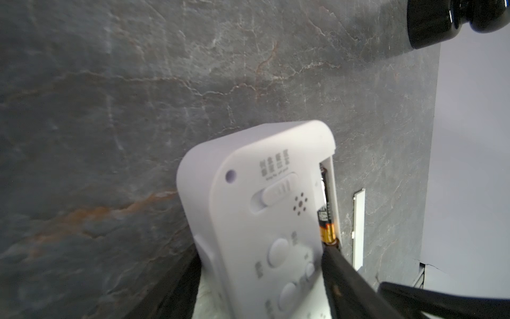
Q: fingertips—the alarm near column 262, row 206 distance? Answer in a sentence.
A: The gap between the jaw tips and the alarm near column 262, row 206 is about 4.5 centimeters.
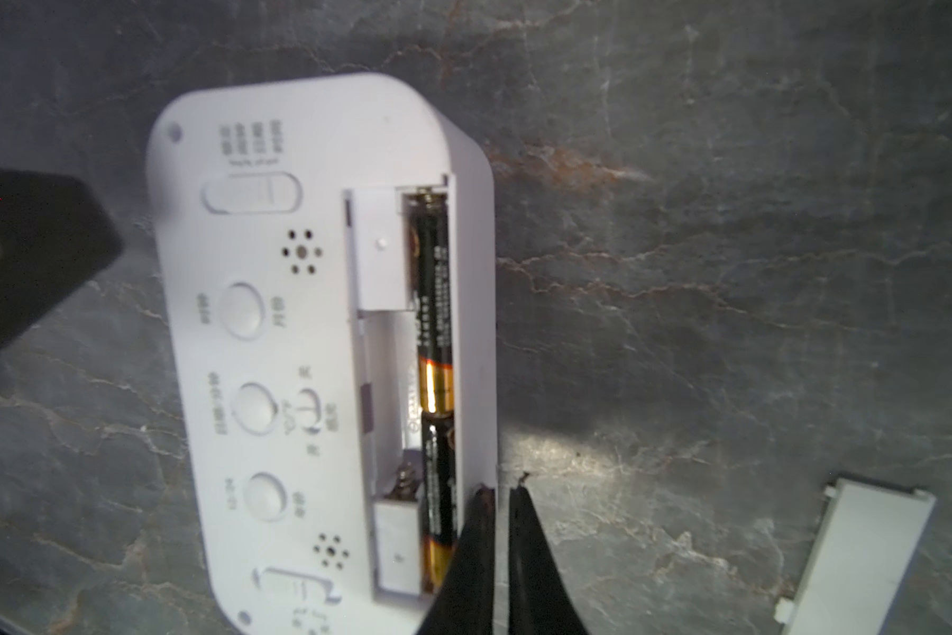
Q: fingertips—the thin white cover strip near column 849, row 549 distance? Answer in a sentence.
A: The gap between the jaw tips and the thin white cover strip near column 849, row 549 is about 11.1 centimeters.
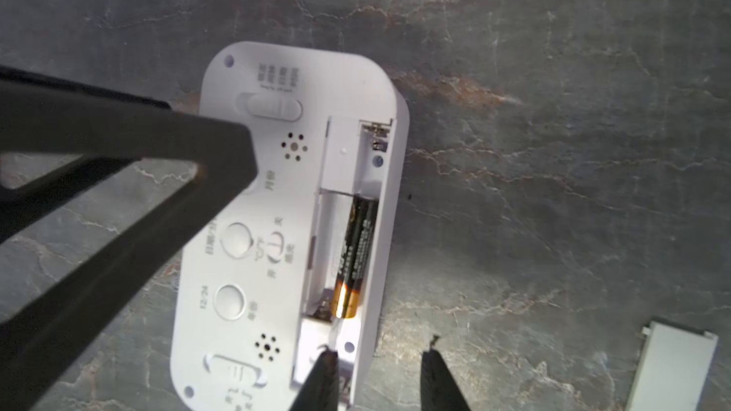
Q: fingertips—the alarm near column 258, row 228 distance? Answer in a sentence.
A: The gap between the jaw tips and the alarm near column 258, row 228 is about 6.3 centimeters.
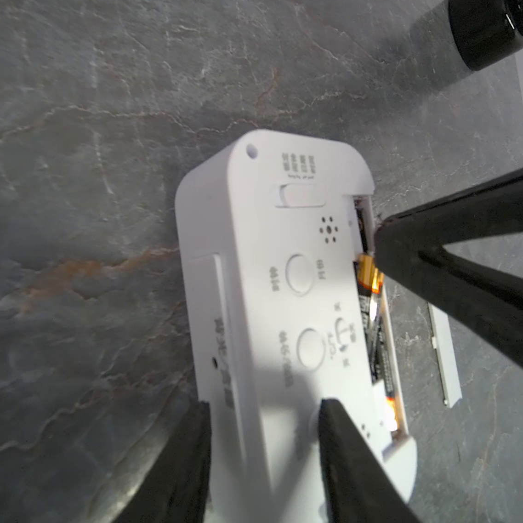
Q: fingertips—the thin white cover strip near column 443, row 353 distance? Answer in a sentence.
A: The gap between the jaw tips and the thin white cover strip near column 443, row 353 is about 20.8 centimeters.
